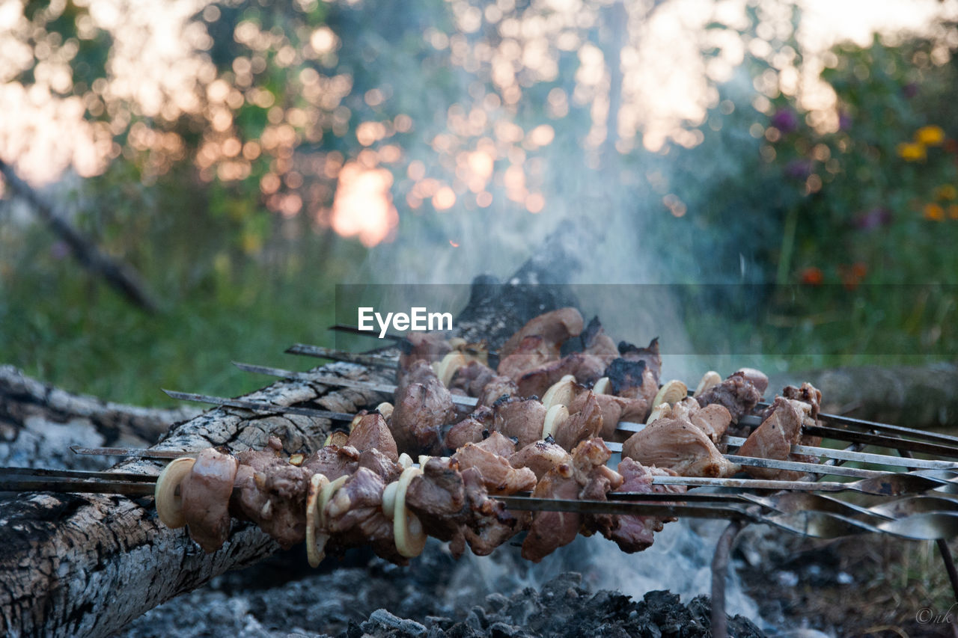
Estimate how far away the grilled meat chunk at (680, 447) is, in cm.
84.3
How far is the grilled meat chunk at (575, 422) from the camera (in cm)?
87.5
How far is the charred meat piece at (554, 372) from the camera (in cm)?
102.5
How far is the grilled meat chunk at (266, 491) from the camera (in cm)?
76.8
